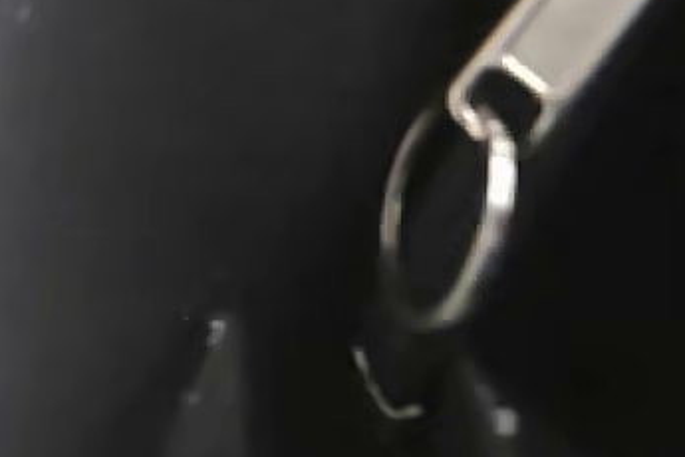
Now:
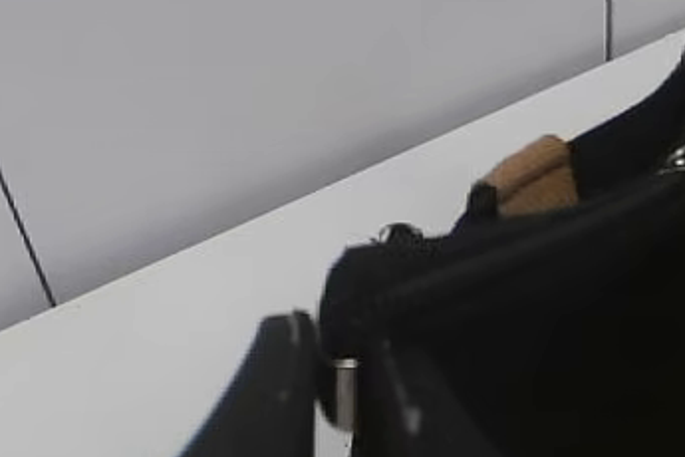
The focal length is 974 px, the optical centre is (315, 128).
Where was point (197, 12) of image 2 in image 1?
out of view
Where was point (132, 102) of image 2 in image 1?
out of view
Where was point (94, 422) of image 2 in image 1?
out of view
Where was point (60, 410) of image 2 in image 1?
out of view
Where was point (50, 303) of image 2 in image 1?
out of view
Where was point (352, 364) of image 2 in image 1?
on the gripper
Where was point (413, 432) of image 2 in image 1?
on the gripper
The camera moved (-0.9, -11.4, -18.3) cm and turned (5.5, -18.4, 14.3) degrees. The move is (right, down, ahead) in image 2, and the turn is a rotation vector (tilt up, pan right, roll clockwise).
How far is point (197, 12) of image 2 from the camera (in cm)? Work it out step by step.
In image 1: out of view, so can't triangulate
Estimated depth ≈ 49.5 cm
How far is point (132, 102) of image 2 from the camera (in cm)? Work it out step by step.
In image 1: out of view, so can't triangulate
Estimated depth ≈ 50.3 cm
